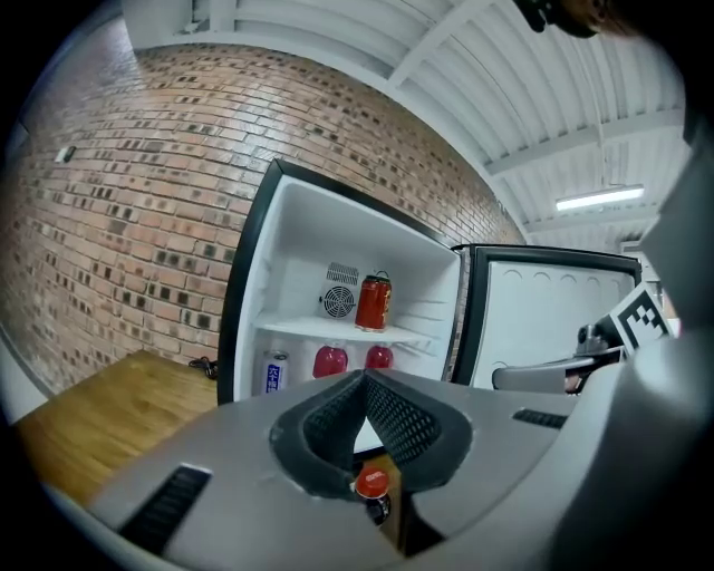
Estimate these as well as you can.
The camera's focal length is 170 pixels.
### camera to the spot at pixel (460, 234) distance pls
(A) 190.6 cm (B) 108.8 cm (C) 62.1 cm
(B)

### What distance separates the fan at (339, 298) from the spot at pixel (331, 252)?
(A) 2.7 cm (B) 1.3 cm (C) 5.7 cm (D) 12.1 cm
(D)

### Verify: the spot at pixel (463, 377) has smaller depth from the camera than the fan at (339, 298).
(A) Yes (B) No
(A)

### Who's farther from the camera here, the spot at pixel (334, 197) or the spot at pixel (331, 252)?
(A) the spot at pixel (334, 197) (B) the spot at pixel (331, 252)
(B)

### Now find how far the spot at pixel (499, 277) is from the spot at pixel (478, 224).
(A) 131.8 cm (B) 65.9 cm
(A)

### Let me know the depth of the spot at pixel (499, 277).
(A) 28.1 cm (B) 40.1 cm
(A)

